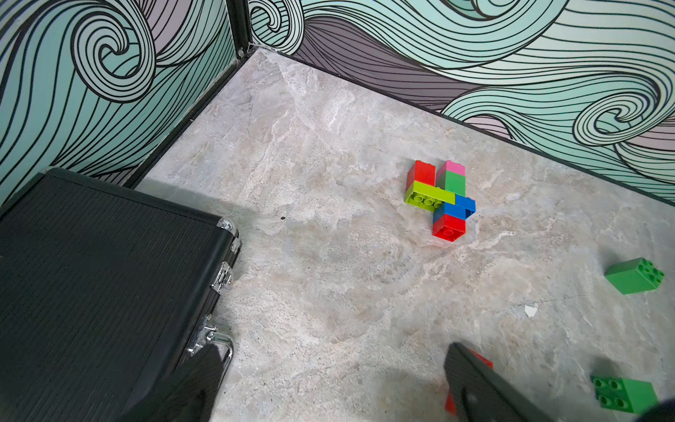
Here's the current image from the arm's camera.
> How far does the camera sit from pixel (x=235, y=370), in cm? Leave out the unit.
24.7
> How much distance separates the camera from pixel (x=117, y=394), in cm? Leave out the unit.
17.7
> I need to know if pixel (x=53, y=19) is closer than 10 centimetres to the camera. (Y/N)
N
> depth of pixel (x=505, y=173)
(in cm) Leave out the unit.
43.9
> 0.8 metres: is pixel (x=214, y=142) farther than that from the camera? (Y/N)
N
